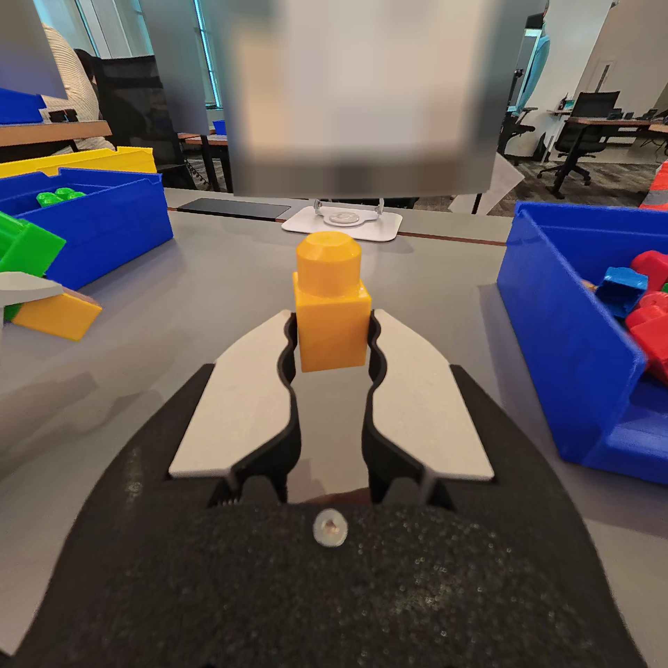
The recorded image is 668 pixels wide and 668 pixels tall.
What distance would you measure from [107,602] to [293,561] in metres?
0.027

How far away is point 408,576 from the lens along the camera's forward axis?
1.72 inches

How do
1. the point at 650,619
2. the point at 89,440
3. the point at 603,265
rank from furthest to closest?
the point at 603,265 → the point at 89,440 → the point at 650,619

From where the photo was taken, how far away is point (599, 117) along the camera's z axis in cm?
366.2

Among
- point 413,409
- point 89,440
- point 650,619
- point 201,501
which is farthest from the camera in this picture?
point 89,440

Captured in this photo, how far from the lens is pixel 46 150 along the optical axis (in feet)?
2.197

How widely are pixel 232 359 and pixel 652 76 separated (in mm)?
7696

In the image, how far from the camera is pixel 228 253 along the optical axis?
0.468 metres

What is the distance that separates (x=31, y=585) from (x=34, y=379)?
0.180m

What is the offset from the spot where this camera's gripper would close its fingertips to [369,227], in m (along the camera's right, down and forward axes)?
(0.071, -0.201, 0.411)

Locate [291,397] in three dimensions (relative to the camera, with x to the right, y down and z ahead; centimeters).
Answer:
(-1.2, 1.8, 8.0)

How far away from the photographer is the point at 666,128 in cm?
193.6

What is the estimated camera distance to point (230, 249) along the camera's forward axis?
0.483 m

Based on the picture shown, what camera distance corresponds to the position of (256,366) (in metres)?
0.091

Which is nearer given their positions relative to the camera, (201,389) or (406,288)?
(201,389)

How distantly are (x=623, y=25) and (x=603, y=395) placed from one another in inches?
295.56

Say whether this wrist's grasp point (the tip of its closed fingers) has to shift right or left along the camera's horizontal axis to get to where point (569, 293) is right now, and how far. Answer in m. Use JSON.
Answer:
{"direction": "right", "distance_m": 0.168}

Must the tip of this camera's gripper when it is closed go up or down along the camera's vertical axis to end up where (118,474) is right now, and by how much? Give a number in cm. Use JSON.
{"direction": "down", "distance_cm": 4.0}

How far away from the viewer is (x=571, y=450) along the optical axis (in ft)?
0.613

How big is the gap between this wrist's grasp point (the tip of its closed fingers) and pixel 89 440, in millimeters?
214

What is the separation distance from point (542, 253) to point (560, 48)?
6972 mm

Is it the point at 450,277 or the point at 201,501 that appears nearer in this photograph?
the point at 201,501

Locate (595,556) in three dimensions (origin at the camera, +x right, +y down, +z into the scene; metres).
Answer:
(0.046, 0.039, 0.049)

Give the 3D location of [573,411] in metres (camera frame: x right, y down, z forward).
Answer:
(0.159, 0.052, 0.186)

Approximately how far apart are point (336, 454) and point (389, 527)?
162 millimetres

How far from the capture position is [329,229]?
54.6 centimetres

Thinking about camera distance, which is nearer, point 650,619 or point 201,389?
point 201,389
